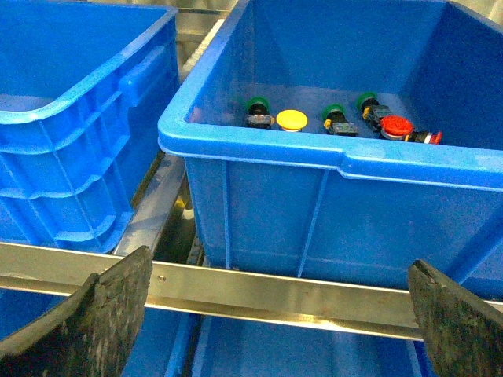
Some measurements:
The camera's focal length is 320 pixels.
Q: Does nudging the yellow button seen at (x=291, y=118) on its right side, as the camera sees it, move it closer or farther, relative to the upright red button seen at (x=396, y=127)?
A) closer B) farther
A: B
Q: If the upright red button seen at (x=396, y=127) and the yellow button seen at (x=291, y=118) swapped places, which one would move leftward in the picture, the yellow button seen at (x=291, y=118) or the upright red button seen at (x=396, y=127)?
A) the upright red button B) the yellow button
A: A
